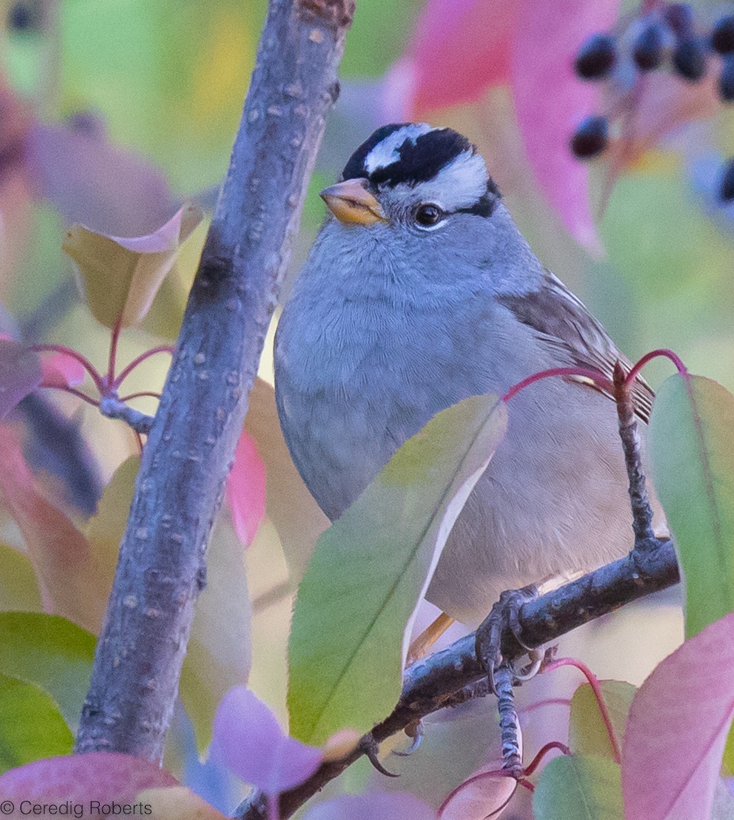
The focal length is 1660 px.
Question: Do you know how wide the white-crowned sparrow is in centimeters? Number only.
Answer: 6.0

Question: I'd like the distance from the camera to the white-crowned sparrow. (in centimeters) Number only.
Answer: 30.1

